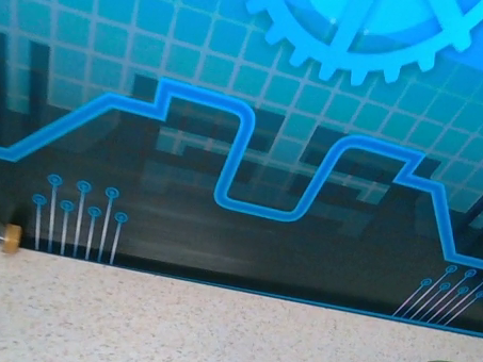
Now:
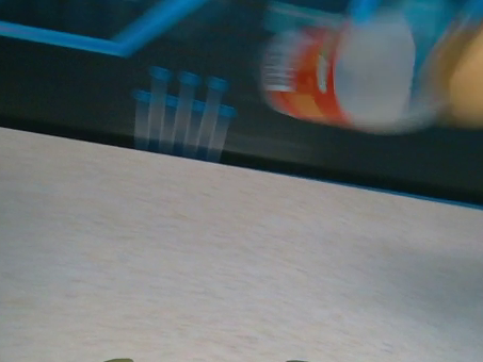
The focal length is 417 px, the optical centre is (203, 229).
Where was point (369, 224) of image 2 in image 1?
[264, 333]
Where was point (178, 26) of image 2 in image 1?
[71, 140]
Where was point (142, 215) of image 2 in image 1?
[25, 322]
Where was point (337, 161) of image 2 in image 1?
[235, 268]
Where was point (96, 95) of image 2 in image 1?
out of view
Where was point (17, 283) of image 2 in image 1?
out of view
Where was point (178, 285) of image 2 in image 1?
out of view
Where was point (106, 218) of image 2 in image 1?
out of view
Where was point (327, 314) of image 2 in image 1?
out of view
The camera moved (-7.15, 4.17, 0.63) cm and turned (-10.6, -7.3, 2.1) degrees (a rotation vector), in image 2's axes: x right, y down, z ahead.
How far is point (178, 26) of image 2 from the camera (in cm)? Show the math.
Same point in image 1: (71, 140)
Lens distortion: small
With the camera's turn undone = (71, 140) rotated by (10.6, 7.3, -2.1) degrees = (117, 64)
Shift in x = 117 - 178 = -61 px
Pixels from centre = 117 - 203 = -86 px
Depth = (focal length * move right - pixels from centre * move ahead) / shift = (417 * (-7.15) - (-86) * 0.63) / (-61) = (-2981.55 - (-54.18)) / (-61) = -2927.37 / (-61) = 48.0 cm
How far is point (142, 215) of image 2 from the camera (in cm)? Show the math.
Same point in image 1: (25, 322)
Lens distortion: small
With the camera's turn undone = (25, 322) rotated by (10.6, 7.3, -2.1) degrees = (90, 246)
Shift in x = 90 - 142 = -52 px
Pixels from centre = 90 - 203 = -113 px
Depth = (focal length * move right - pixels from centre * move ahead) / shift = (417 * (-7.15) - (-113) * 0.63) / (-52) = (-2981.55 - (-71.19)) / (-52) = -2910.36 / (-52) = 56.0 cm
